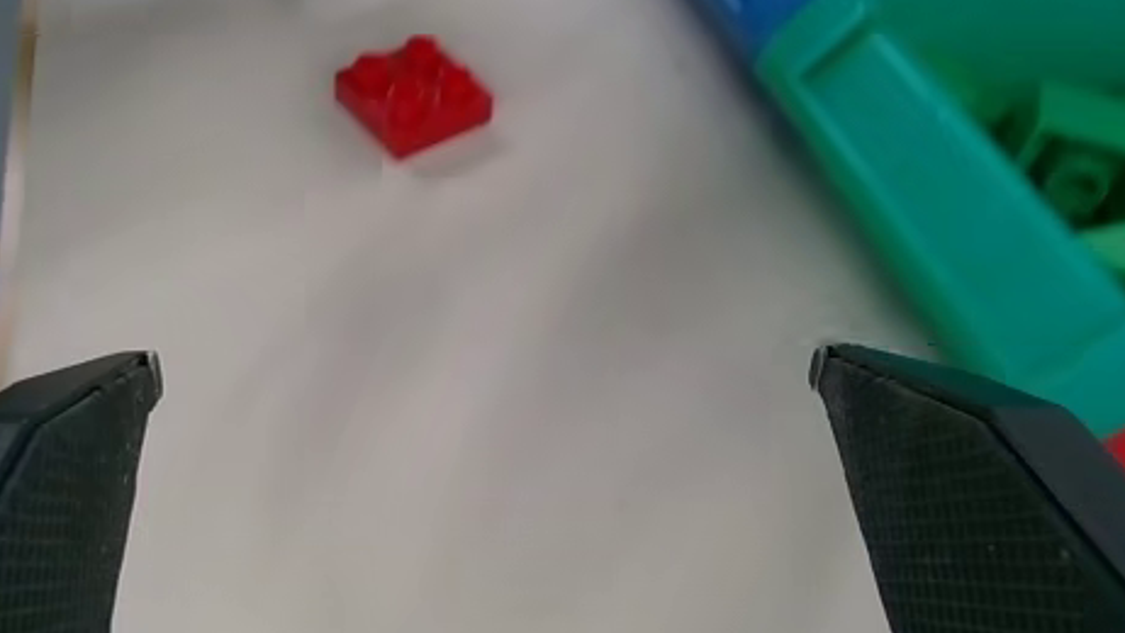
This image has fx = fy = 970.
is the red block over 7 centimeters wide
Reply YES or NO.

NO

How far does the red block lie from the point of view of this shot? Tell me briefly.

From the viewpoint of this photo, the red block is 25.8 centimeters away.

